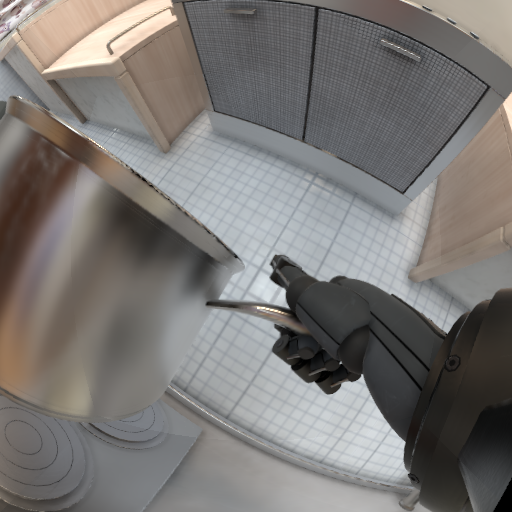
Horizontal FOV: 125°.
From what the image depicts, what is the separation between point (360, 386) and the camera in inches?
17.43

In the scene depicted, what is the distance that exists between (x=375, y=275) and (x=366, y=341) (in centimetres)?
50.2

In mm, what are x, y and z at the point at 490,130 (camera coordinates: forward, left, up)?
(285, -531, 284)

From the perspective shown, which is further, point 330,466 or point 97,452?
point 330,466

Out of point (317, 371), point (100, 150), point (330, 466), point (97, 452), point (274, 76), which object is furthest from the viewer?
point (330, 466)

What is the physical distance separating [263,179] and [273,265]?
0.488 meters

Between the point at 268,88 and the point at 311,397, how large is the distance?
668mm

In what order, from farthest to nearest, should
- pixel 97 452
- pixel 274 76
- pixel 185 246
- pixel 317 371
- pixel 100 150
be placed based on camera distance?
pixel 274 76 → pixel 97 452 → pixel 317 371 → pixel 185 246 → pixel 100 150

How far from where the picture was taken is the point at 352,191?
56.4 cm

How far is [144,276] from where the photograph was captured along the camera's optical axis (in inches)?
2.56

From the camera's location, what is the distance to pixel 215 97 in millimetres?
501

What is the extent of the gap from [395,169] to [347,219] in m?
0.176

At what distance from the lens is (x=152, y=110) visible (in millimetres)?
506

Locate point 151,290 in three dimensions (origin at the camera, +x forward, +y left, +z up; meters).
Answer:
(0.068, 0.033, -0.011)

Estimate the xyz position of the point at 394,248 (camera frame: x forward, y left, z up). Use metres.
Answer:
(0.517, -0.345, 0.019)

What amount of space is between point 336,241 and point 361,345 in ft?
1.625

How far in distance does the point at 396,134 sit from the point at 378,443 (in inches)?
27.04

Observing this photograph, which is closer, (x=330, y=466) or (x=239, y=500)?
(x=239, y=500)

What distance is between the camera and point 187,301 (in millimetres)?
84

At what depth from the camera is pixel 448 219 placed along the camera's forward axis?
0.415 metres

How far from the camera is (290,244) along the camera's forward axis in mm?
540

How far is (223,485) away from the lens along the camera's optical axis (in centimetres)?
24.3

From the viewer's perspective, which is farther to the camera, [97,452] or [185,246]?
[97,452]
